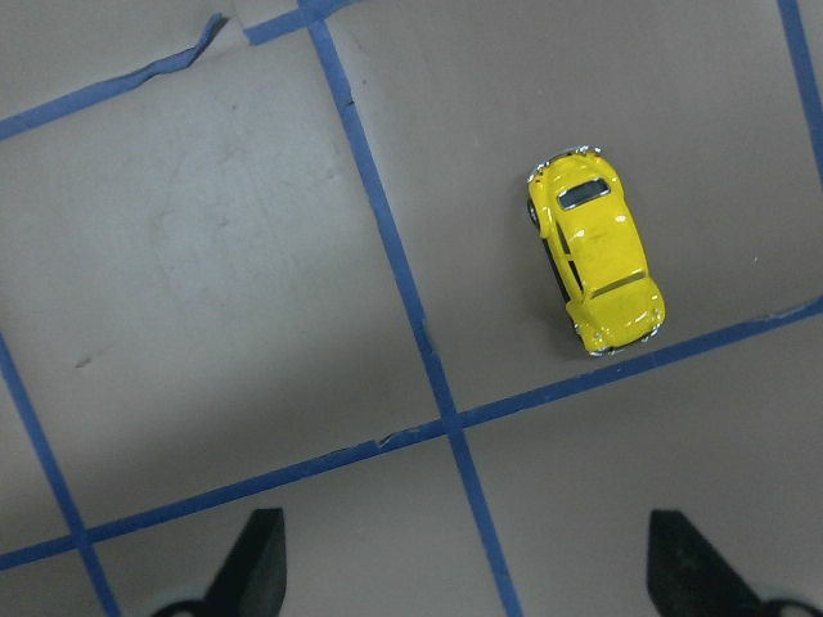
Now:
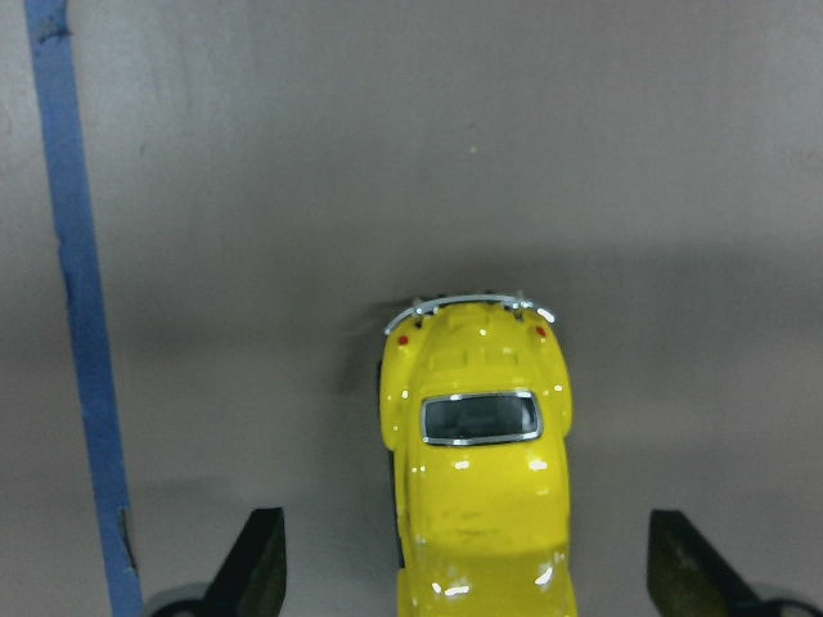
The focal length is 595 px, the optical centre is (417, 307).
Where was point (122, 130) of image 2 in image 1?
[387, 138]
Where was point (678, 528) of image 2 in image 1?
on the gripper
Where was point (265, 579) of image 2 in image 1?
on the gripper
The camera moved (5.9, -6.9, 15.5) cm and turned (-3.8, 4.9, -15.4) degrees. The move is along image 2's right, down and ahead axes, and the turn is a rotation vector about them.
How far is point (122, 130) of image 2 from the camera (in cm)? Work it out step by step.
Same point in image 1: (387, 138)
Lens distortion: small
Corrected for the turn = (387, 138) rotated by (3.8, -4.9, 15.4) degrees = (388, 85)
Parallax in x = 388 - 122 = 266 px
Pixels from centre = 388 - 417 = -29 px
Depth = (focal length * move right - pixels from centre * move ahead) / parallax = (595 * 5.9 - (-29) * 15.5) / 266 = (3510.5 - (-449.5)) / 266 = 3960 / 266 = 14.9 cm
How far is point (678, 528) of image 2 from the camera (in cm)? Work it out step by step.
Same point in image 1: it moves with the camera, so can't triangulate
Depth ≈ 13.3 cm
